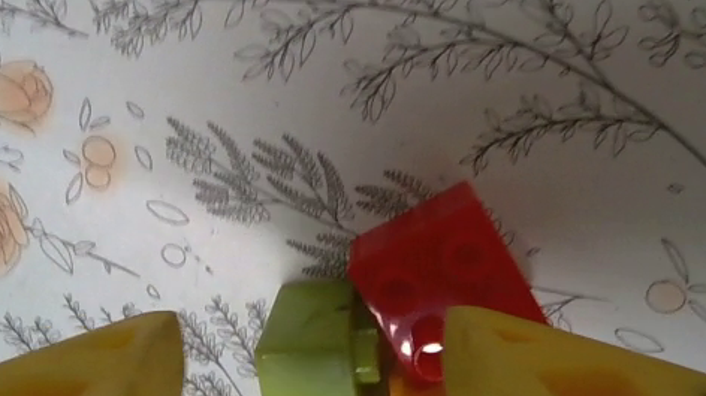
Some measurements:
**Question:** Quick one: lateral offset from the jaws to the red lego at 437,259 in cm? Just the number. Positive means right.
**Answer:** 2.6

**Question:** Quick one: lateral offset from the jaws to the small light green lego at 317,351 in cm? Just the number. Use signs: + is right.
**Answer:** 0.1

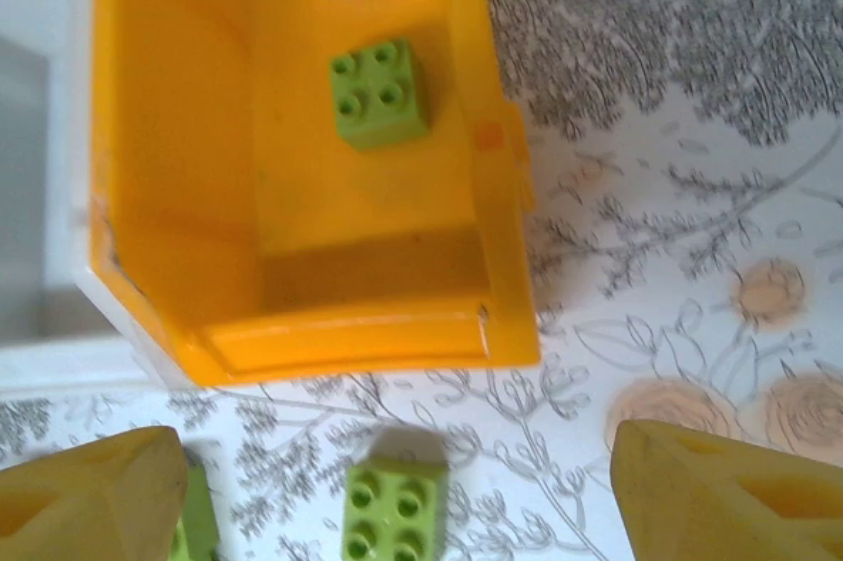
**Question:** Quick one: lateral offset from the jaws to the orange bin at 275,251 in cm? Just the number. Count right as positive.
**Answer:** -4.7

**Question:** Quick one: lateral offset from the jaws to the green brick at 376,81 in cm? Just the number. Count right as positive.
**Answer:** -0.6

